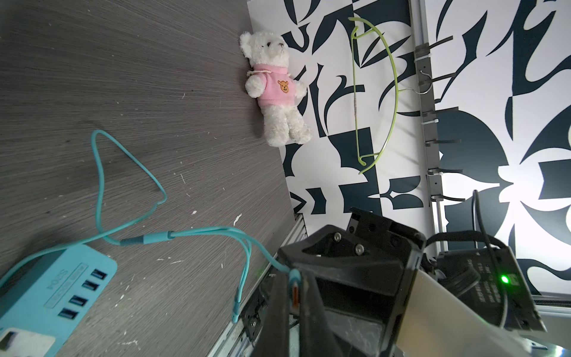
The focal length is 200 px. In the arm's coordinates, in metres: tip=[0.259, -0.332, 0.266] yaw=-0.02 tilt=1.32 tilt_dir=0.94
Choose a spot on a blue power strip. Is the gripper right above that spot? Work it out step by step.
Blue power strip: at (60, 270)
Going straight down, the gripper lands at: (65, 279)
Offset right in the picture ≈ -0.005 m
Offset up in the picture ≈ 0.007 m
Picture right, in the arm's axes = (cos(yaw), sin(yaw)) = (cos(-0.02), sin(-0.02)) = (1.000, -0.020)
Picture up, in the arm's axes = (-sin(yaw), cos(yaw)) = (0.020, 1.000)
Move = offset right × picture right + offset up × picture up = -0.005 × (1.000, -0.020) + 0.007 × (0.020, 1.000) = (-0.005, 0.007) m
New position = tip + move = (0.259, -0.332) + (-0.005, 0.007) = (0.254, -0.325) m
Distance to move = √((-0.005)² + 0.007²) = 0.009 m
Lined up (within 0.02 m)? 0.009 < 0.02, so yes
